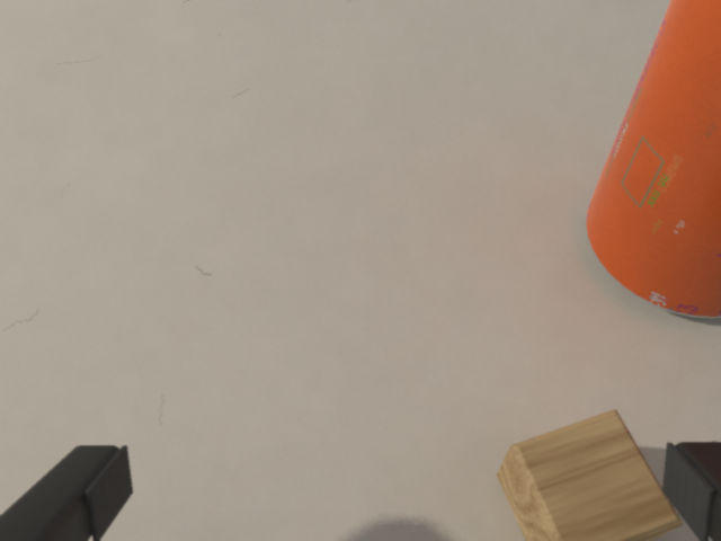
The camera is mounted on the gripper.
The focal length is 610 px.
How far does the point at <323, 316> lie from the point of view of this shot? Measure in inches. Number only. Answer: 6.6
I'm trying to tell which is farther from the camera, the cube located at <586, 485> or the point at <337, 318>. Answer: point at <337, 318>
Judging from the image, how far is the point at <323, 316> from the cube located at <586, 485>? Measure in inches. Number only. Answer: 3.1
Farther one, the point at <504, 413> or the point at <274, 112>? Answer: point at <274, 112>
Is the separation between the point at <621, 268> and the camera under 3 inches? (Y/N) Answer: N
